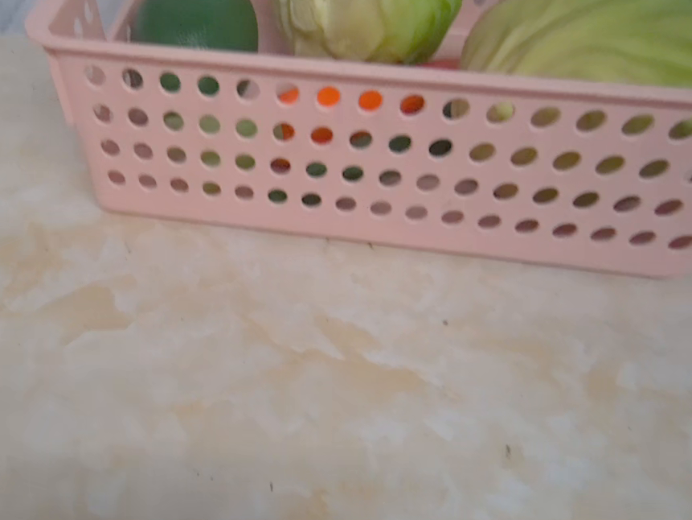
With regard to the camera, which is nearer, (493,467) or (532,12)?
(493,467)

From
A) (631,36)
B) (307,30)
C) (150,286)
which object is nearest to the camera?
(150,286)

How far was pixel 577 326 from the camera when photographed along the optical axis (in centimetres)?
24.5

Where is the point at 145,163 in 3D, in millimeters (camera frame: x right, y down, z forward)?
(-82, -38, 213)

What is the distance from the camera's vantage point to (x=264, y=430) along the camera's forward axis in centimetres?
18.5

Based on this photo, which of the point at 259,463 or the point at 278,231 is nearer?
the point at 259,463

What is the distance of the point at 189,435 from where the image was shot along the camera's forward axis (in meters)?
0.177

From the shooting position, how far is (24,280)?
0.655ft

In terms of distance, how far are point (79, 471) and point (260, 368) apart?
7.4 cm

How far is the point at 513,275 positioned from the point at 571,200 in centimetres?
3.5

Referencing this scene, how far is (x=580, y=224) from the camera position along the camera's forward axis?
0.810 feet

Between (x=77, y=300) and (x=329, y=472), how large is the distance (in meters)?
0.115

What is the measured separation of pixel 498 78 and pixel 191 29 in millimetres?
117

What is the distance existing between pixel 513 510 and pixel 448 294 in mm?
81

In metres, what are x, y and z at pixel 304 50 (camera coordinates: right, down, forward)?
(-0.024, -0.096, 0.283)

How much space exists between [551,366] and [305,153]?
0.118 m

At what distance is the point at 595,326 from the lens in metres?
0.247

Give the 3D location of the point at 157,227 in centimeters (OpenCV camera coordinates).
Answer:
(-8.3, -1.4, 23.2)

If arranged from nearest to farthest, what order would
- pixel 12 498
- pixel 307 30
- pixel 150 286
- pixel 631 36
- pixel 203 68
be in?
pixel 12 498, pixel 203 68, pixel 150 286, pixel 631 36, pixel 307 30

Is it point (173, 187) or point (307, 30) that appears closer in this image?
point (173, 187)

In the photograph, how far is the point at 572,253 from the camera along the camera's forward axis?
0.845 feet

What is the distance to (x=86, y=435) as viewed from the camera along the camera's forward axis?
6.57 inches

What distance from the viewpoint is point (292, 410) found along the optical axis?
0.192 metres
